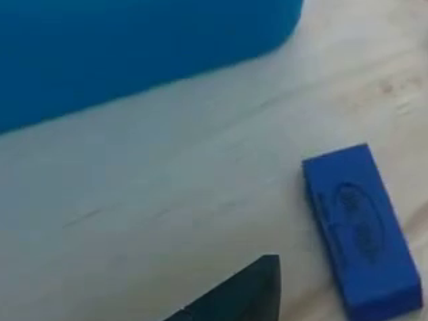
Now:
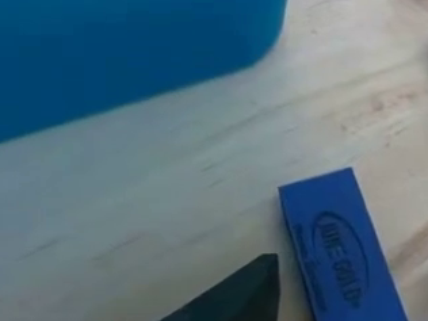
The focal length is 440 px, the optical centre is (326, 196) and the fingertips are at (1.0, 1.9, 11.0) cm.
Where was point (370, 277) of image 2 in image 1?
[385, 238]
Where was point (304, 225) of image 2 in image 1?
[325, 194]
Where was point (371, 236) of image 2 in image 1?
[386, 203]
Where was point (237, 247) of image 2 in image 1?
[262, 217]
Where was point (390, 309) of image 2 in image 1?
[403, 266]
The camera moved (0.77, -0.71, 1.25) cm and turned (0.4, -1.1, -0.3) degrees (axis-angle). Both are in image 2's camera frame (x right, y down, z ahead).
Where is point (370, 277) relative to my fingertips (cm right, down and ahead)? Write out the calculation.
Same point in image 1: (385, 238)
Lens distortion: small
With the camera's turn undone = (385, 238) rotated by (-0.4, 1.1, 0.3) degrees = (393, 242)
Disparity in y = 242 - 277 = -35 px
Pixels from centre = 242 - 196 = 46 px
Depth = (focal length * move down - pixels from centre * move ahead) / disparity = (440 * (-0.71) - 46 * 1.25) / (-35) = (-312.4 - 57.5) / (-35) = -369.9 / (-35) = 10.6 cm
Right of the camera = (x - centre x) * depth / focal length = (370 - 326) * 10.6 / 440 = 1.1 cm
Down from the camera = (y - centre y) * depth / focal length = (277 - 196) * 10.6 / 440 = 2.0 cm
From the fingertips = (right, down, depth) - fingertips = (1.1, 2.0, 10.6) - (1.0, 1.9, 11.0) = (0.1, 0.1, -0.4) cm
Would closing now pinch that exact spot? yes
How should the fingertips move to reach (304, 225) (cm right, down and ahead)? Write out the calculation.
Same point in image 1: (325, 194)
Lens distortion: small
With the camera's turn undone = (325, 194) rotated by (-0.4, 1.1, 0.3) degrees = (333, 197)
Disparity in x = 333 - 304 = 29 px
Pixels from centre = 333 - 326 = 7 px
Depth = (focal length * move right - pixels from centre * move ahead) / disparity = (440 * 0.77 - 7 * 1.25) / 29 = (338.8 - 8.75) / 29 = 330.05 / 29 = 11.4 cm
Right of the camera = (x - centre x) * depth / focal length = (304 - 326) * 11.4 / 440 = -0.6 cm
Down from the camera = (y - centre y) * depth / focal length = (225 - 196) * 11.4 / 440 = 0.8 cm
From the fingertips = (right, down, depth) - fingertips = (-0.6, 0.8, 11.4) - (1.0, 1.9, 11.0) = (-1.6, -1.1, 0.4) cm
Would closing now pinch that exact spot? maybe
